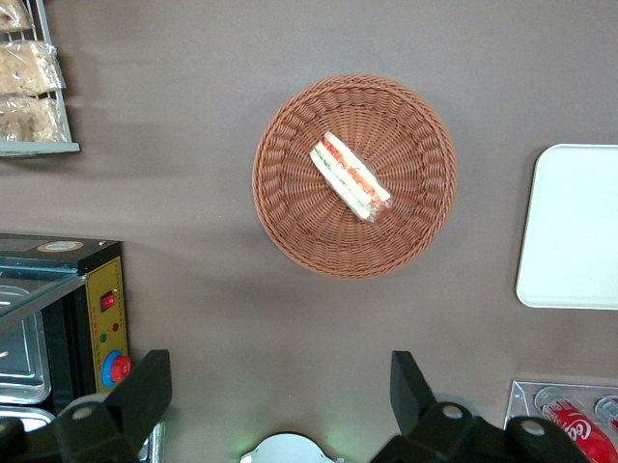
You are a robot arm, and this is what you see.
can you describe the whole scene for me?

a round woven basket with a wrapped sandwich in it sits on a plain grey-brown surface, with a pale rectangular tray off to the right. on the left there's a rack of packaged food and a black and yellow machine with a red knob. black gripper parts poke in at the bottom, and there are red cans in a clear container at the lower right.

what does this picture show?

it's a view from above of a wrapped sandwich in a wicker basket, with a tray, some packaged food, a small machine and red drink cans around it.

For the spot at column 412, row 422 and the spot at column 312, row 165, which is farther from the camera? Tell me briefly.

The spot at column 312, row 165, I'd say.

Where along the depth axis is the spot at column 153, row 215, counting from the camera? Report lengths in cm. Tell me briefly.

Roughly 62.3 cm.

Range to the spot at column 209, row 37? Report lengths in cm. Tell me briefly.

That's 55.2 cm.

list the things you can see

wicker basket, wrapped sandwich, pale tray, packaged food on a rack, black and yellow machine, red cans, black gripper

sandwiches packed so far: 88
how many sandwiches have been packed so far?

88 sandwiches have been packed so far.

Which of the two, the basket at column 290, row 217 or the spot at column 129, row 356, is further from the camera? Tell me briefly.

The spot at column 129, row 356, it's more distant.

